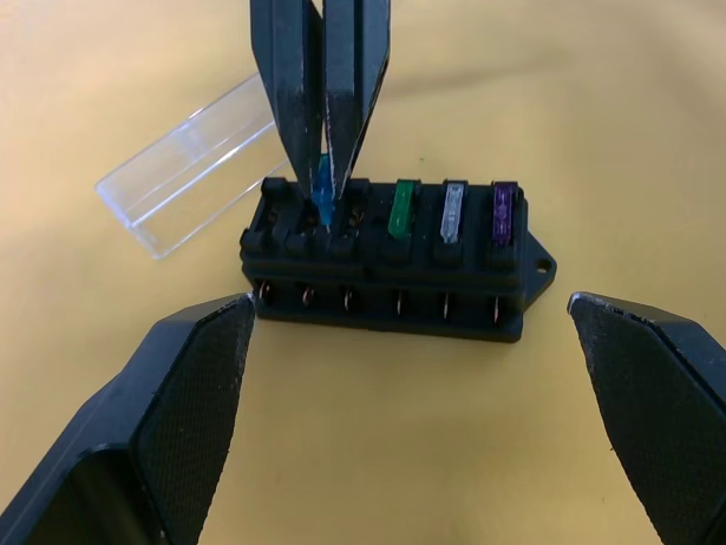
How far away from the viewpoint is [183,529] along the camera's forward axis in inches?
2.60

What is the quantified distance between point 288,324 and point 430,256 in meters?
0.065

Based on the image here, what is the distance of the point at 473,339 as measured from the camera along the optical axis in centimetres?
15.4

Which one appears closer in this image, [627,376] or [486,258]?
[627,376]

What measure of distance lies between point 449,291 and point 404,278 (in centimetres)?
1.4

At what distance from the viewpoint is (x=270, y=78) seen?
0.389 feet

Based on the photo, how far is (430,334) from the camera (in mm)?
158

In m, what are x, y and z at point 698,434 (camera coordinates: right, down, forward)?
(0.046, 0.022, 0.062)

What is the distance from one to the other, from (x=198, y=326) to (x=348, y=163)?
0.067 metres

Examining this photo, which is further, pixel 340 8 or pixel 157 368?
pixel 340 8

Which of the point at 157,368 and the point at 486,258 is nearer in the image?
the point at 157,368

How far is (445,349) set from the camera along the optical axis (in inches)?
6.28

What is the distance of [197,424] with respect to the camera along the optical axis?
2.79 inches

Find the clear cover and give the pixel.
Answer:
(184, 164)

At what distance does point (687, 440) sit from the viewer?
64 mm

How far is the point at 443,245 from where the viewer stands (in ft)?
0.456

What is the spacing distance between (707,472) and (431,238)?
9.6 cm

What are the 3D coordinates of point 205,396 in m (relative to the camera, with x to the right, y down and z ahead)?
(-0.025, 0.020, 0.075)
